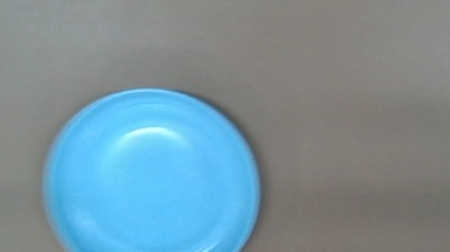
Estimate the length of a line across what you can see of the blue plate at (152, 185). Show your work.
Physical size ≈ 20.4 cm
Edges: (43, 189), (259, 189)
Apparent size = 259 - 43 = 216 px
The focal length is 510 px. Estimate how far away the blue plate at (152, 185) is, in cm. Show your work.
Distance = focal length · physical size / apparent size = 510 · 20.4 / 216 = 48.2 cm
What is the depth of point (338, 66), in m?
0.493
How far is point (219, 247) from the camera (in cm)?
50.6
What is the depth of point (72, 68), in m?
0.478
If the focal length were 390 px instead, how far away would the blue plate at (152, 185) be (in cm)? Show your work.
Distance = focal length · physical size / apparent size = 390 · 20.4 / 216 = 36.8 cm
